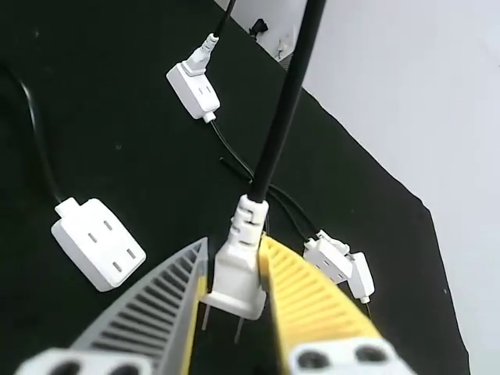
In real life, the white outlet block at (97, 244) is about 0.059 m long.
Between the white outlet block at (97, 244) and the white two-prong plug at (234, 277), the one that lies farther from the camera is the white outlet block.
